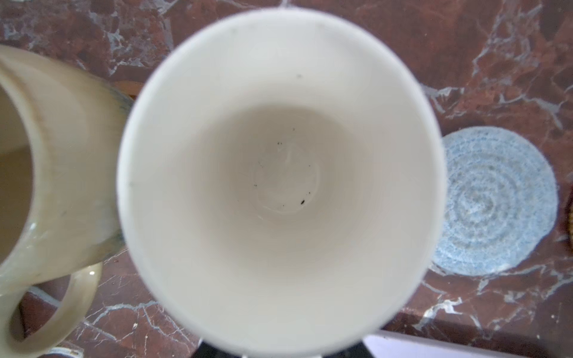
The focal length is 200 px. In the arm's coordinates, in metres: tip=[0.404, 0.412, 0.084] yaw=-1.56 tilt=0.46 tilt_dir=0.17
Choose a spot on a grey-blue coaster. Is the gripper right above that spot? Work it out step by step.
Grey-blue coaster: pixel (502, 187)
Where the gripper would land: (283, 244)
Offset right in the image: about 0.163 m
Offset up in the image: about 0.044 m
Image right, in the arm's axes = (cos(yaw), sin(yaw)) = (cos(-1.56), sin(-1.56)) = (0.011, -1.000)
Image up, in the arm's axes = (-sin(yaw), cos(yaw)) = (1.000, 0.011)
Move = offset right * image right + offset up * image up = 0.163 * (0.011, -1.000) + 0.044 * (1.000, 0.011) = (0.046, -0.163) m
Target = tip + move = (0.404, 0.412) + (0.046, -0.163) = (0.450, 0.249) m
Length of the move = sqrt(0.046^2 + (-0.163)^2) = 0.169 m
Lined up (within 0.02 m)? 0.169 >= 0.02, so no
